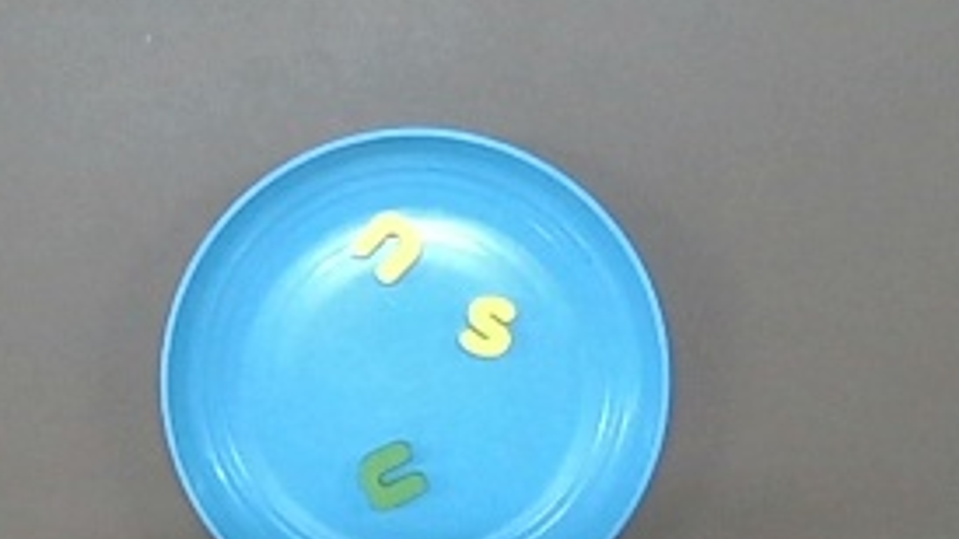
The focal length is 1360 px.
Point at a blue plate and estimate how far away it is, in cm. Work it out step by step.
Location: (418, 351)
Endpoints: (162, 381), (666, 381)
Apparent span = 666 - 162 = 504 px
Real span: about 19.6 cm
Distance from the camera = focal length * real span / apparent span = 1360 * 19.6 / 504 = 52.9 cm
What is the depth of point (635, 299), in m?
0.52
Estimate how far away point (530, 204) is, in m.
0.53
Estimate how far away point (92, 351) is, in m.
0.55
